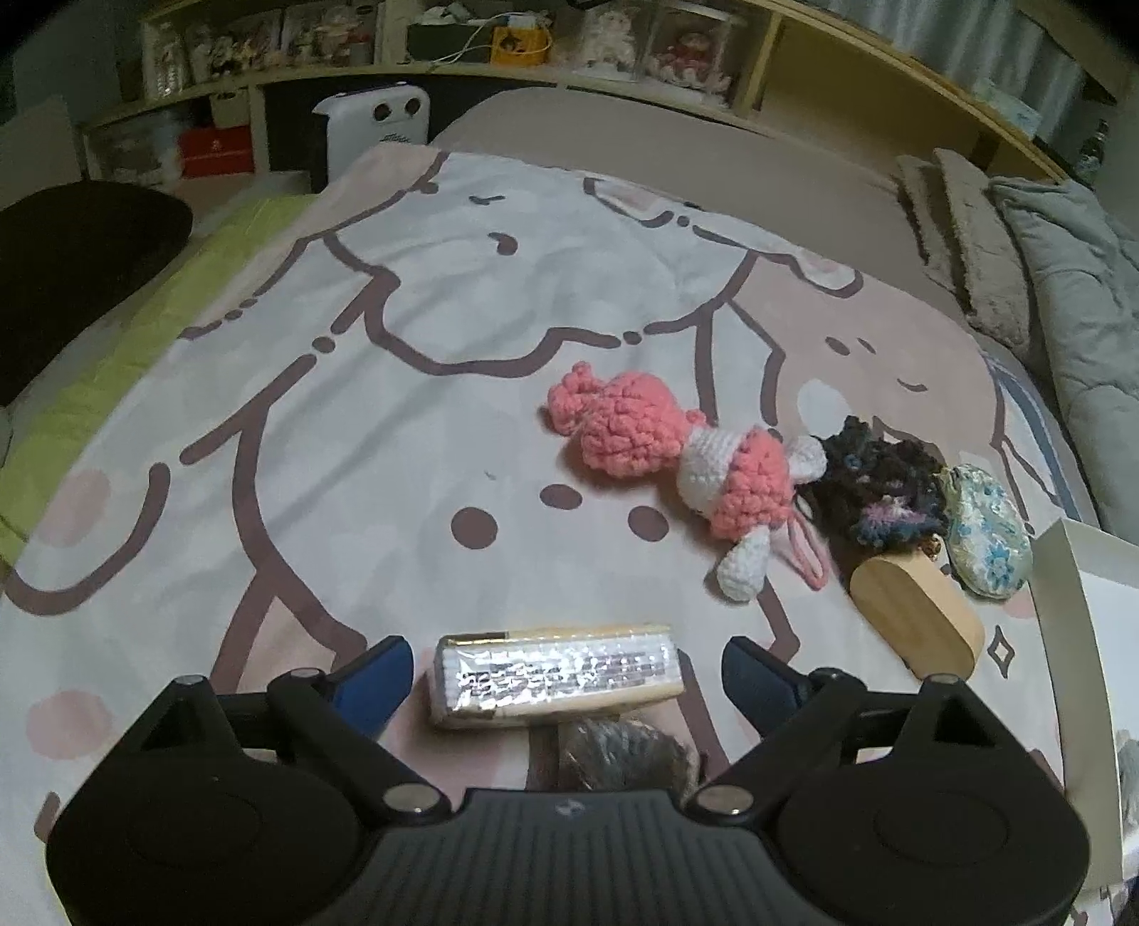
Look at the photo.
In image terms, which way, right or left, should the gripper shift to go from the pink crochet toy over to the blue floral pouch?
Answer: Right.
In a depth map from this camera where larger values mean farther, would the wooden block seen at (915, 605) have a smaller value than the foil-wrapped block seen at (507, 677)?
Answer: No.
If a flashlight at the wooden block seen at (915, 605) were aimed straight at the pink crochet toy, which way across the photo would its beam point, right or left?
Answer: Left.
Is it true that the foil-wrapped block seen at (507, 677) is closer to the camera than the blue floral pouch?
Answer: Yes.
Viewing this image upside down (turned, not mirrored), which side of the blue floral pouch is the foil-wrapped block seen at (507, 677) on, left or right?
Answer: Right.
